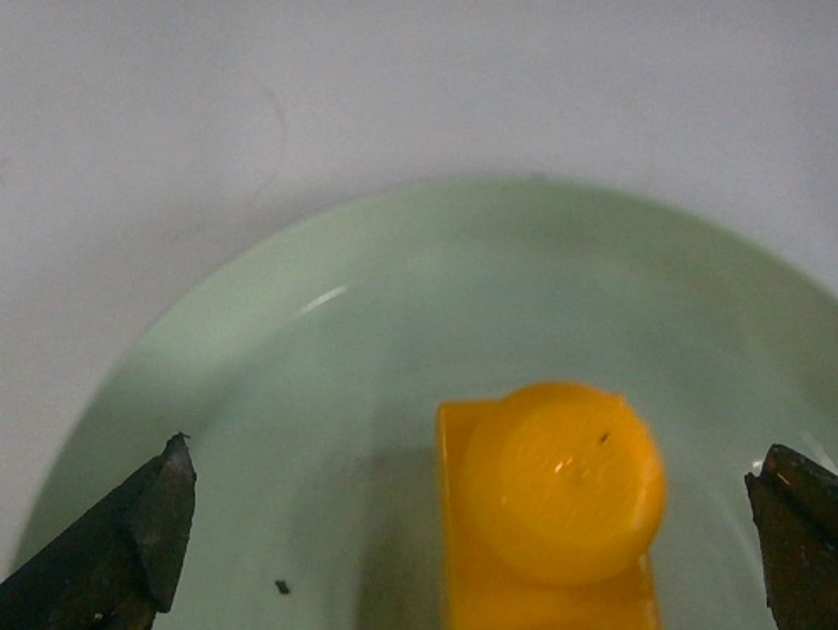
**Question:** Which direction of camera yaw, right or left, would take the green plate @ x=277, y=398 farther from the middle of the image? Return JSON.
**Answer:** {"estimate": "right"}

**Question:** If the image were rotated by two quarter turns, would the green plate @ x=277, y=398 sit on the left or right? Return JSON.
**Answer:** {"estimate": "right"}

